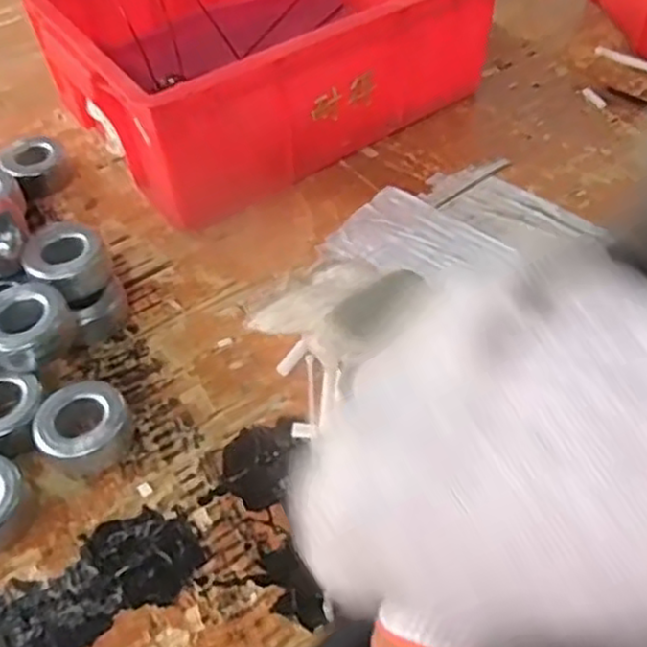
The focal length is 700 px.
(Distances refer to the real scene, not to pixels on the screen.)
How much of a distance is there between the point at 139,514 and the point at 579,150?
555mm

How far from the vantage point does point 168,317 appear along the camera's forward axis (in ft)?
1.967

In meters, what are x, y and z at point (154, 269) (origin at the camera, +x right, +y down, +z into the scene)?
(-0.152, -0.049, 0.640)

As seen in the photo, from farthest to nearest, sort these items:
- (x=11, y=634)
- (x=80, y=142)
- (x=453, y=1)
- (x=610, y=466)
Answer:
(x=80, y=142) > (x=453, y=1) > (x=11, y=634) > (x=610, y=466)

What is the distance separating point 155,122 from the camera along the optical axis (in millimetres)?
558

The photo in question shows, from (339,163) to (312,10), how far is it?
0.314m

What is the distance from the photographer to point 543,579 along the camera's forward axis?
5.84 inches

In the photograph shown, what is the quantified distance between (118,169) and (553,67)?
0.524 metres

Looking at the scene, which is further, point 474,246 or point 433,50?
point 433,50

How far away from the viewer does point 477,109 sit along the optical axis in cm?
77.8

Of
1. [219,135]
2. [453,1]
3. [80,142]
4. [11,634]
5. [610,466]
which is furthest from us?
[80,142]

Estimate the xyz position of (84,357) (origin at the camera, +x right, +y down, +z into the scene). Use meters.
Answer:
(-0.193, 0.027, 0.580)

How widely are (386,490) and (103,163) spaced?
0.660 metres

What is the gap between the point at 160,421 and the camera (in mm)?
533

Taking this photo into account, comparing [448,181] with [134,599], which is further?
[448,181]

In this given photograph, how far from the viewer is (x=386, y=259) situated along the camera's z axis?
24.57 inches

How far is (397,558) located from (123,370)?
17.35 inches

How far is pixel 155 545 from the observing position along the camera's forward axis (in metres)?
0.472

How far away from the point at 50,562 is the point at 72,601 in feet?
0.102

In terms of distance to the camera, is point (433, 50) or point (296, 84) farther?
point (433, 50)

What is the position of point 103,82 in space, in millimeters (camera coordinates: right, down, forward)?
(-183, -201, 588)

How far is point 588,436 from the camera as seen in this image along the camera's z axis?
0.144 m

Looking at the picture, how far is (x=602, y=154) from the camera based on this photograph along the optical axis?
0.715 m
